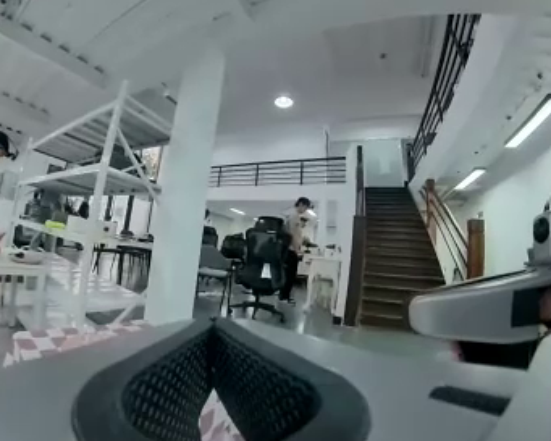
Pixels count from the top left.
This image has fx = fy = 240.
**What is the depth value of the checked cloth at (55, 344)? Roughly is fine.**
About 22 in

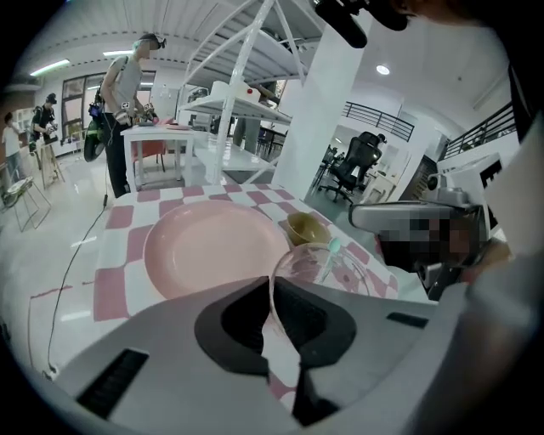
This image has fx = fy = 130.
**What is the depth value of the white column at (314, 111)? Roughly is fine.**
About 25 in

